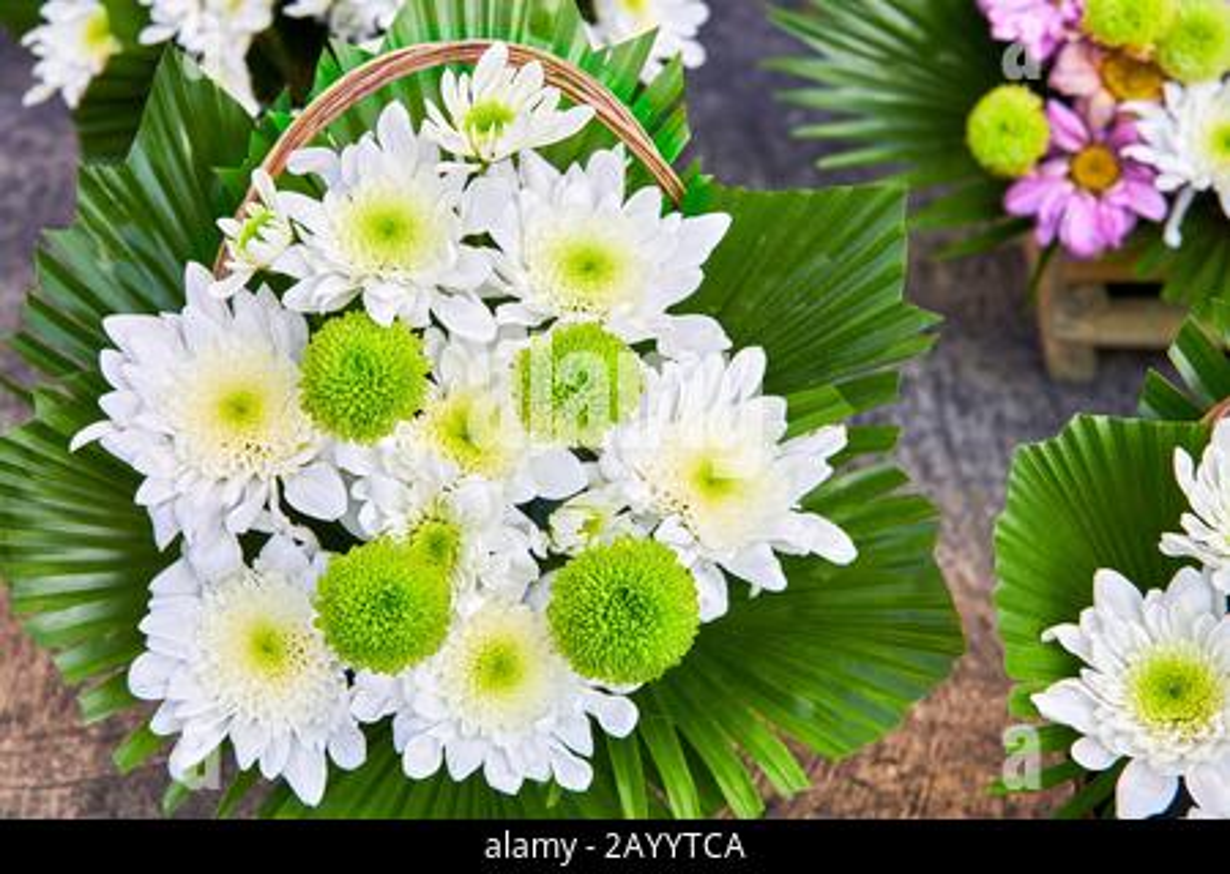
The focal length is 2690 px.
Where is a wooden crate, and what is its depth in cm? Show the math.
Position in the image: (1097, 312)
Opposite edges: (1040, 307), (1182, 323)
Size in pixels = √((1182 - 1040)² + (323 - 307)²) = 143 px
Actual size ≈ 7.8 cm
Depth = focal length · actual size / size in pixels = 2690 · 7.8 / 143 = 146.7 cm
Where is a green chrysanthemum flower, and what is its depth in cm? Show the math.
Position in the image: (624, 613)
Opposite edges: (553, 635), (695, 591)
Size in pixels = √((695 - 553)² + (635 - 591)²) = 149 px
Actual size ≈ 5.1 cm
Depth = focal length · actual size / size in pixels = 2690 · 5.1 / 149 = 92.1 cm
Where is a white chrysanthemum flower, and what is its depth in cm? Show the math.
Position in the image: (214, 419)
Opposite edges: (189, 266), (239, 561)
Size in pixels = √((239 - 189)² + (561 - 266)²) = 299 px
Actual size ≈ 10.6 cm
Depth = focal length · actual size / size in pixels = 2690 · 10.6 / 299 = 95.4 cm
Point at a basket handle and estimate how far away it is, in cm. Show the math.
Position in the image: (460, 55)
Opposite edges: (280, 137), (624, 105)
Size in pixels = √((624 - 280)² + (137 - 105)²) = 345 px
Actual size ≈ 12.4 cm
Depth = focal length · actual size / size in pixels = 2690 · 12.4 / 345 = 96.7 cm
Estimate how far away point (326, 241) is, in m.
0.95
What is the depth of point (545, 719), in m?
0.96
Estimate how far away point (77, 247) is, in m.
1.00
